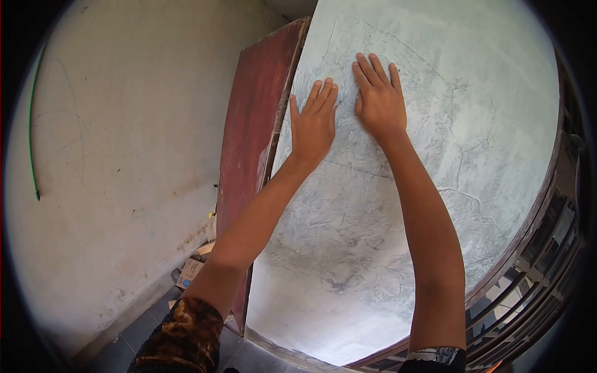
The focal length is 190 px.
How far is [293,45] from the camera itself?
1.125 feet

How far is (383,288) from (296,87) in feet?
1.794

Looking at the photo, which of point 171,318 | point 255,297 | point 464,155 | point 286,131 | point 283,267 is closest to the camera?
point 171,318

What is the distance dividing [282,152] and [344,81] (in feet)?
0.664

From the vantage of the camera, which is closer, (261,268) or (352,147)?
(352,147)

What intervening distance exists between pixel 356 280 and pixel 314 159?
13.94 inches

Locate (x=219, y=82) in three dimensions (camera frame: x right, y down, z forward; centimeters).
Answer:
(-59.6, -83.3, 119.5)

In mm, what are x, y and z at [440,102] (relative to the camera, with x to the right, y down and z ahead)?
(257, -160, 245)

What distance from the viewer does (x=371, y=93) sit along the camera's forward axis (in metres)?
0.256

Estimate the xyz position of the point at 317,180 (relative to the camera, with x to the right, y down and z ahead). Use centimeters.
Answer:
(4.2, -2.4, 41.1)

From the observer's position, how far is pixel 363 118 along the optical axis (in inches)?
11.35

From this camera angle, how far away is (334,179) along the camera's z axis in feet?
1.291

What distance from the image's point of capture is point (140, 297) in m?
1.029

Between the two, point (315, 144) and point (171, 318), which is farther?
point (315, 144)

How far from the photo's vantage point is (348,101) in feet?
1.059

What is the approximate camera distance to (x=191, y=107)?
108.9cm

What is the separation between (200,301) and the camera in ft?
0.665

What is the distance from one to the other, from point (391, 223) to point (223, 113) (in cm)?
148.1

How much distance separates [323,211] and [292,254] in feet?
0.574

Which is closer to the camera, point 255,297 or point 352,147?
point 352,147

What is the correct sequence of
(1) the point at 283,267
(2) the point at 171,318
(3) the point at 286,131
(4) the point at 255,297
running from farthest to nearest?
1. (4) the point at 255,297
2. (1) the point at 283,267
3. (3) the point at 286,131
4. (2) the point at 171,318

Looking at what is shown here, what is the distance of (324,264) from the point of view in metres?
0.490

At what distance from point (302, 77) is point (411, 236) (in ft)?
1.143
